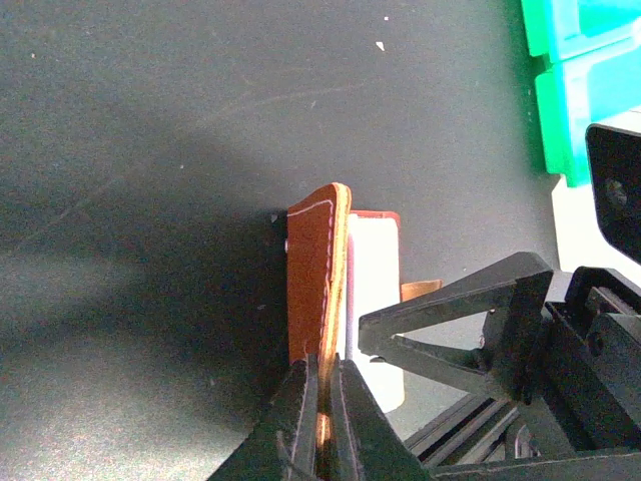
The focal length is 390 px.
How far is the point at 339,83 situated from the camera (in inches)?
7.35

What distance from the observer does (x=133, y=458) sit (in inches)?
4.72

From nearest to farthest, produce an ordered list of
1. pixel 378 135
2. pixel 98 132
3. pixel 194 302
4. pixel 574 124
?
pixel 98 132, pixel 194 302, pixel 378 135, pixel 574 124

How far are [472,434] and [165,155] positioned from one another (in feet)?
0.948

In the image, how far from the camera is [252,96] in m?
0.152

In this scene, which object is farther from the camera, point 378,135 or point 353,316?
point 378,135

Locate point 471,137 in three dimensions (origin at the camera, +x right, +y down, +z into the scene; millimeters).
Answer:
(109, -77, 286)

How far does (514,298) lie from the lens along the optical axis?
14.7 centimetres

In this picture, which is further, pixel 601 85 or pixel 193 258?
pixel 601 85

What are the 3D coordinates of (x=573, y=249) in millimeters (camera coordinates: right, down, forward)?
(272, 6, 421)

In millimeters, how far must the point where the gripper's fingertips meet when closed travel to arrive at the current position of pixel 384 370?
98

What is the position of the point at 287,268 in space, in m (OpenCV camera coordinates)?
(-0.013, 0.009, 0.154)

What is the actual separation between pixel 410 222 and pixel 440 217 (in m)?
0.036

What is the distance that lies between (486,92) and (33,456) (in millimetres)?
336

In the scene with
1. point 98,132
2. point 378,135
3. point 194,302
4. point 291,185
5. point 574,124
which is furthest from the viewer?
point 574,124

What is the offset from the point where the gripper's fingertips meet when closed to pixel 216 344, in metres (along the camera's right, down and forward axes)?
(-0.038, 0.003, 0.045)

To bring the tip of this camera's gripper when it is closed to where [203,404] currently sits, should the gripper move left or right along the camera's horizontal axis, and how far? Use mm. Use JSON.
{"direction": "left", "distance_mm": 42}

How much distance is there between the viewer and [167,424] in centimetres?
12.8

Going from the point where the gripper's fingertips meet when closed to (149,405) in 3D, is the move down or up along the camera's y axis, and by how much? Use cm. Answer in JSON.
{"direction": "down", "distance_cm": 1.8}

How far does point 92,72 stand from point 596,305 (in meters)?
0.187

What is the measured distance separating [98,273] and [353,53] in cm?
15.3

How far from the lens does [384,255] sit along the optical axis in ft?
0.602

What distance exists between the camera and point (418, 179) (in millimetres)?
235

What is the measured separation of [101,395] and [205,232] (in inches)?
2.31

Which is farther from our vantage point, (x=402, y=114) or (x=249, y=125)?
(x=402, y=114)

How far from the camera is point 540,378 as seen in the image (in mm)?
158

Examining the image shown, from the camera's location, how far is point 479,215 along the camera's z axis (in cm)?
29.6
